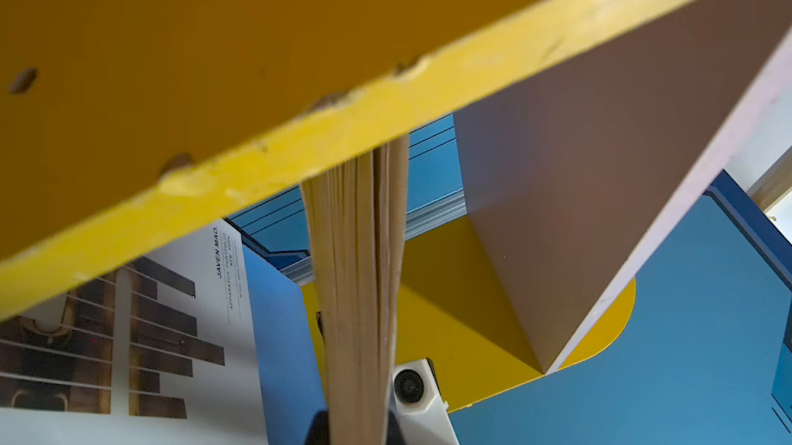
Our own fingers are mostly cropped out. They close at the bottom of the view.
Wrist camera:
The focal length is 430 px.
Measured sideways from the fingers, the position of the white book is 0.113 metres left.
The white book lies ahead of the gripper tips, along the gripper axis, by 0.085 metres.
